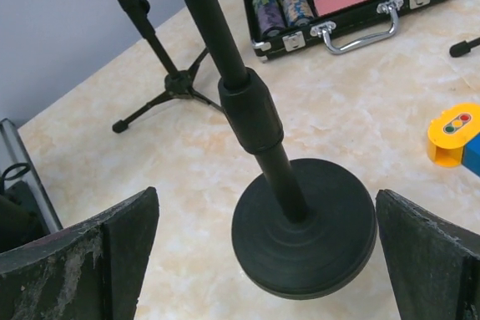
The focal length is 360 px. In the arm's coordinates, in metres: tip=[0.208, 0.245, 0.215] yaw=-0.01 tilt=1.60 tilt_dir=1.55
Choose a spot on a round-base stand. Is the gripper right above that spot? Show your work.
Round-base stand: pixel (301, 258)
Going straight down, the gripper lands at: (318, 296)
Offset right in the image ~ -0.009 m
Offset up in the image ~ 0.024 m
Image right, in the arm's axes = (cos(yaw), sin(yaw)) = (cos(-0.01), sin(-0.01)) = (1.000, -0.010)
Image up, in the arm's axes = (-sin(yaw), cos(yaw)) = (0.010, 1.000)
Move = offset right * image right + offset up * image up = -0.009 * (1.000, -0.010) + 0.024 * (0.010, 1.000) = (-0.009, 0.024) m
Goal = tip + move = (0.208, 0.245) + (-0.009, 0.024) = (0.199, 0.269) m
Distance to move = sqrt((-0.009)**2 + 0.024**2) = 0.026 m
Lined up (within 0.02 m)? 0.026 >= 0.02, so no
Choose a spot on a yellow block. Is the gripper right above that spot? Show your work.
Yellow block: pixel (462, 122)
Going straight down, the gripper lands at: (318, 296)
Offset right in the image ~ 0.145 m
Offset up in the image ~ 0.163 m
Image right, in the arm's axes = (cos(yaw), sin(yaw)) = (cos(-0.01), sin(-0.01)) = (1.000, -0.010)
Image up, in the arm's axes = (-sin(yaw), cos(yaw)) = (0.010, 1.000)
Move = offset right * image right + offset up * image up = 0.145 * (1.000, -0.010) + 0.163 * (0.010, 1.000) = (0.147, 0.162) m
Goal = tip + move = (0.208, 0.245) + (0.147, 0.162) = (0.355, 0.407) m
Distance to move = sqrt(0.147**2 + 0.162**2) = 0.219 m
Lined up (within 0.02 m)? 0.219 >= 0.02, so no
